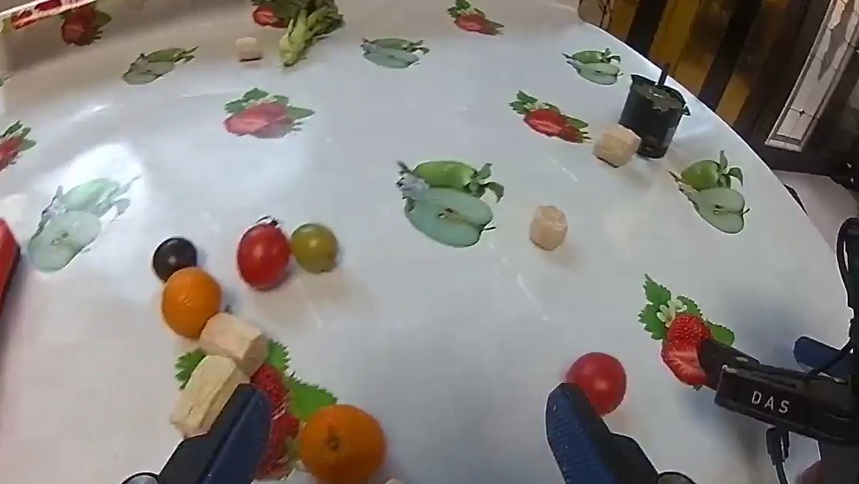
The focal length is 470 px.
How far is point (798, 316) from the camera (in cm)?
26.6
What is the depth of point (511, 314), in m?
0.255
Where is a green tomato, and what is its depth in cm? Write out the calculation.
Pixel: (313, 246)
Endpoints: (310, 223), (318, 272)
Apparent size = √((318 - 310)² + (272 - 223)²) = 50 px
Actual size ≈ 2.8 cm
Distance = focal length · actual size / apparent size = 470 · 2.8 / 50 = 26.3 cm
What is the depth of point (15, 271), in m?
0.247
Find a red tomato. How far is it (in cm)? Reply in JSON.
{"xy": [598, 374], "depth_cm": 20.5}
